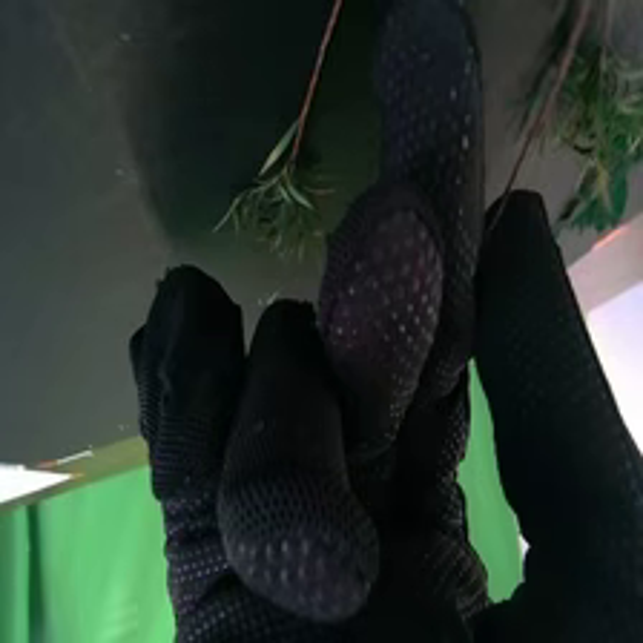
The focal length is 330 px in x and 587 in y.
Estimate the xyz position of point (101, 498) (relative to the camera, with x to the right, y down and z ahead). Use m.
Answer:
(-0.772, 0.349, 1.114)

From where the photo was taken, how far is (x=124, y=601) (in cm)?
107.6

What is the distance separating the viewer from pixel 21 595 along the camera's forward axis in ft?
3.388

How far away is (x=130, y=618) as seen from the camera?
1.070 m

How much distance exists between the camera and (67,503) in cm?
109.7

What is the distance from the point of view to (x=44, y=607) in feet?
3.413

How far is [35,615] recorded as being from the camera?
1032 millimetres

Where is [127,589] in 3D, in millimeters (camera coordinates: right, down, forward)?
(-663, 513, 1082)

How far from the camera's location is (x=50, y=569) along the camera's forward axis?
3.478 feet

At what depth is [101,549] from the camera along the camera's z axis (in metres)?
1.089

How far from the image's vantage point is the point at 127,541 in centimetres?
110.6
